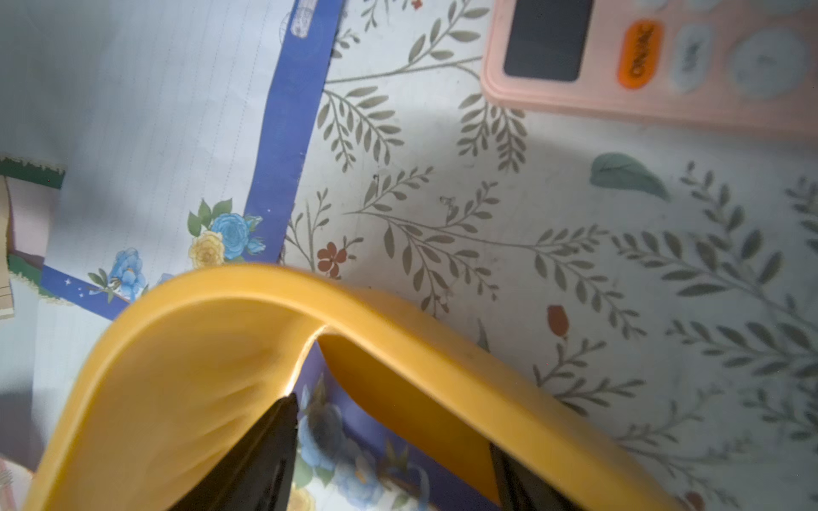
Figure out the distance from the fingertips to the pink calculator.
12.5 centimeters

